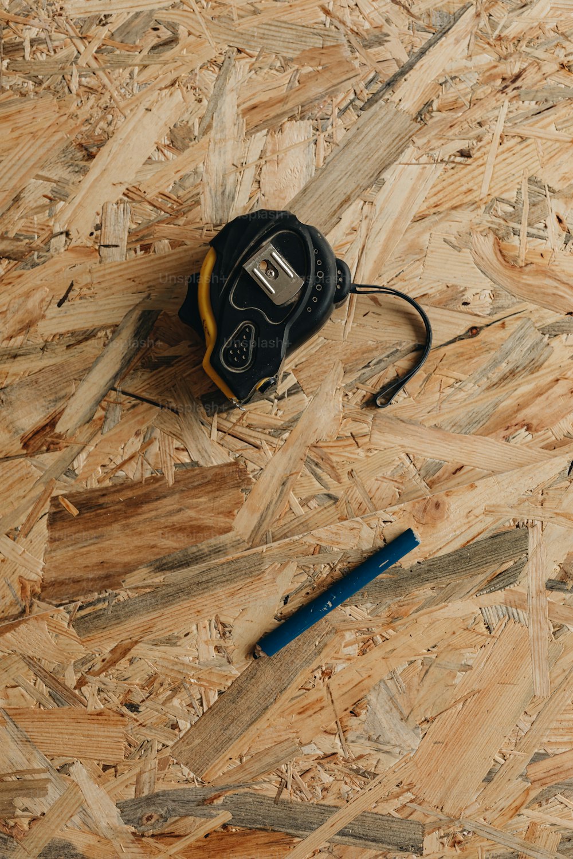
In the real world, how long is the blue carpenter pencil? Answer in a sentence. Answer: At its longest, the blue carpenter pencil measures roughly 80mm.
Width across the blue carpenter pencil, please. Answer in a sentence. Answer: The real width of the blue carpenter pencil is roughly 9mm.
Wider than 20mm? I mean the tape measure lanyard loop. Answer: Yes.
